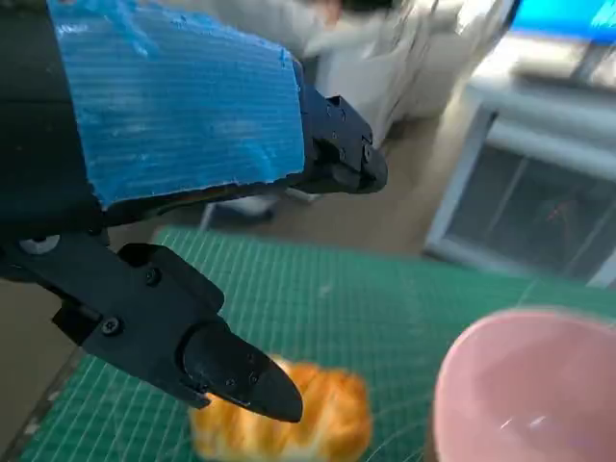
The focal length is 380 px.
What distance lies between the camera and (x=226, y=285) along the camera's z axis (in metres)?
0.353

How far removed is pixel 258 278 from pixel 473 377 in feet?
0.678

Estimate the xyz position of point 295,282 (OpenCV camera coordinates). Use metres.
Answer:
(-0.011, 0.048, 0.367)

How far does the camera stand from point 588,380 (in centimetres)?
24.3

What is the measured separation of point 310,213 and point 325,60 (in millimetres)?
652

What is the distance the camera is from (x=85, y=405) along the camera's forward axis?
247mm

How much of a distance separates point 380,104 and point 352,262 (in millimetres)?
1571

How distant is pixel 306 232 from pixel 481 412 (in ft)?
4.371

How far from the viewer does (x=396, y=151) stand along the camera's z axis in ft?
7.489

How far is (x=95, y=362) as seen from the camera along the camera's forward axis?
27.0cm

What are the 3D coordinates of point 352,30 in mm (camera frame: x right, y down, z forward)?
(154, -680, 1256)

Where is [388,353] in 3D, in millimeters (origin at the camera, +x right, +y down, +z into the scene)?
(68, 100, 313)

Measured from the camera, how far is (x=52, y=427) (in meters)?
0.235

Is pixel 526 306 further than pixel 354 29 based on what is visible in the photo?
No

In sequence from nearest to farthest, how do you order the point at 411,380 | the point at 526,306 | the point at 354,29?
the point at 411,380 → the point at 526,306 → the point at 354,29

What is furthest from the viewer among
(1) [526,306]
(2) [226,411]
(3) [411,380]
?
(1) [526,306]

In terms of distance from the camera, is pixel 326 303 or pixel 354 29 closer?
pixel 326 303

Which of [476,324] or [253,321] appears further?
[253,321]

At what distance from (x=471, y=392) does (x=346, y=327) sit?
0.122 m

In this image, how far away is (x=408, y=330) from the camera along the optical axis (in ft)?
1.102

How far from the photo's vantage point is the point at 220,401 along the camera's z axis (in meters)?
0.218

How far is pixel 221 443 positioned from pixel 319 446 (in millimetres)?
55

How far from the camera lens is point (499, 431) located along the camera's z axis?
237 mm
